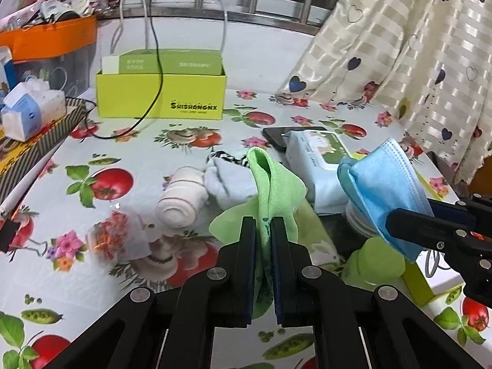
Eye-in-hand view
Planning a pinch grasp on the rolled white sock: how wide is it?
4.6 cm.
Which one's nearer, the masks or the rolled white sock?
The masks.
How far does the masks @ (382, 189) sit from the rolled white sock @ (181, 201)?
19.2 cm.
From this vantage point, how far off is the green cloth @ (272, 185)?
12.1 cm.
